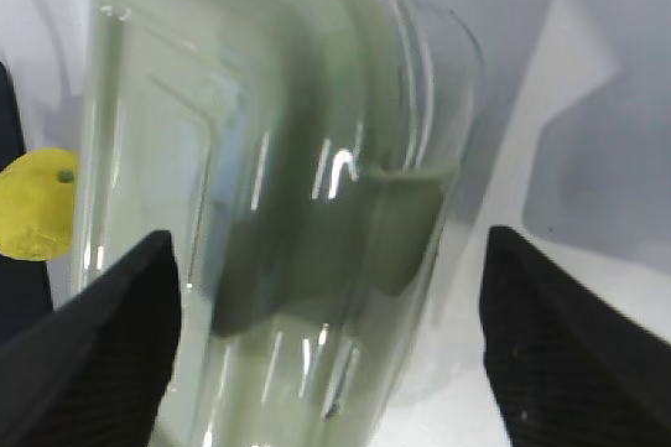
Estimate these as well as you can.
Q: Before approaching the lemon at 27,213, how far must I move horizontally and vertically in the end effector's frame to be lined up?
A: Left 127 millimeters, then down 65 millimeters.
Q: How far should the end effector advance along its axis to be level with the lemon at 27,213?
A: Approximately 133 millimeters.
